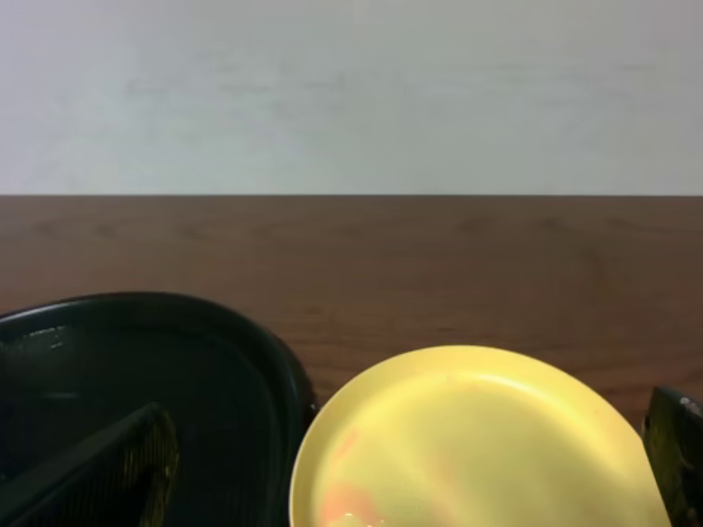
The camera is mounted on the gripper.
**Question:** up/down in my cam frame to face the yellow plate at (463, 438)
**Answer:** Down.

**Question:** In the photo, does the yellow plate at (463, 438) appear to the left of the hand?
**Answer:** No.

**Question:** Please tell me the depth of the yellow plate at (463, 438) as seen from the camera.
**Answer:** Roughly 11.2 inches.

